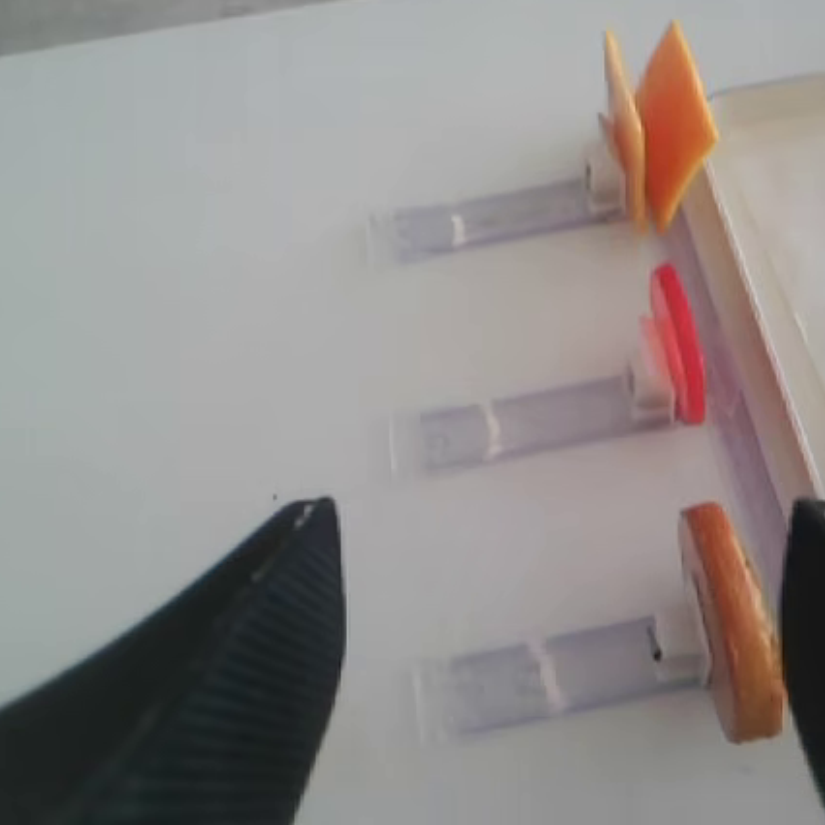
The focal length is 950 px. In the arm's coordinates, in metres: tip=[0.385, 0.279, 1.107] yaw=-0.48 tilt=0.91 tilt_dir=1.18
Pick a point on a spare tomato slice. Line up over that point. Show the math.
Spare tomato slice: at (678, 341)
Going straight down, the gripper lands at: (639, 778)
Offset right in the image ≈ 0.029 m
Offset up in the image ≈ 0.168 m
Image right, in the arm's axes = (cos(yaw), sin(yaw)) = (cos(-0.48), sin(-0.48)) = (0.887, -0.462)
Image up, in the arm's axes = (-sin(yaw), cos(yaw)) = (0.462, 0.887)
Move = offset right × image right + offset up × image up = 0.029 × (0.887, -0.462) + 0.168 × (0.462, 0.887) = (0.103, 0.136) m
Goal = tip + move = (0.385, 0.279) + (0.103, 0.136) = (0.488, 0.415) m
Distance to move = √(0.103² + 0.136²) = 0.171 m
Lined up to begin with (within 0.02 m)? 0.171 ≥ 0.02, so no
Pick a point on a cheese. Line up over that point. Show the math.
Cheese: at (657, 121)
Going straight down, the gripper lands at: (639, 778)
Offset right in the image ≈ 0.028 m
Offset up in the image ≈ 0.319 m
Image right, in the arm's axes = (cos(yaw), sin(yaw)) = (cos(-0.48), sin(-0.48)) = (0.887, -0.462)
Image up, in the arm's axes = (-sin(yaw), cos(yaw)) = (0.462, 0.887)
Move = offset right × image right + offset up × image up = 0.028 × (0.887, -0.462) + 0.319 × (0.462, 0.887) = (0.172, 0.270) m
Goal = tip + move = (0.385, 0.279) + (0.172, 0.270) = (0.557, 0.549) m
Distance to move = √(0.172² + 0.270²) = 0.320 m
Lined up to begin with (within 0.02 m)? 0.320 ≥ 0.02, so no
